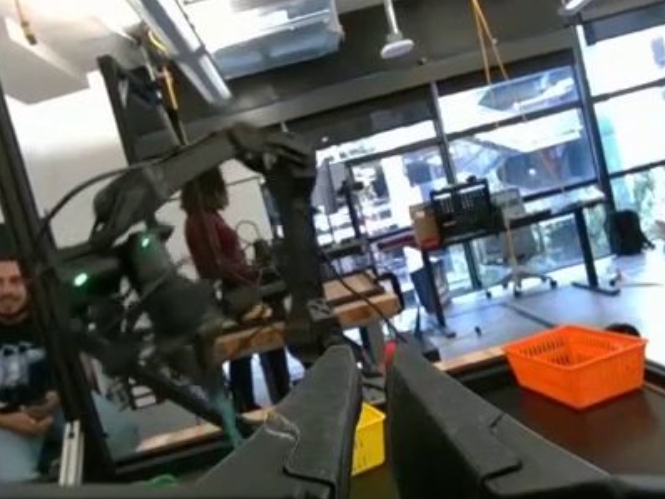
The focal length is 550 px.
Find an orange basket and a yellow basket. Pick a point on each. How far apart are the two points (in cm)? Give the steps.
Orange basket: at (599, 378), depth: about 62.9 cm
Yellow basket: at (368, 458), depth: about 62.1 cm
Offset across the image: about 28.4 cm
Depth offset = 62.9 - 62.1 = 0.8 cm
Straight-line distance = sqrt(offset across the image^2 + depth offset^2) = sqrt(28.4^2 + 0.8^2) = 28.4 cm
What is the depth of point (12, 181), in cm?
75.2
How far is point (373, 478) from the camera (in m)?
0.592
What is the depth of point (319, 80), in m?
4.008
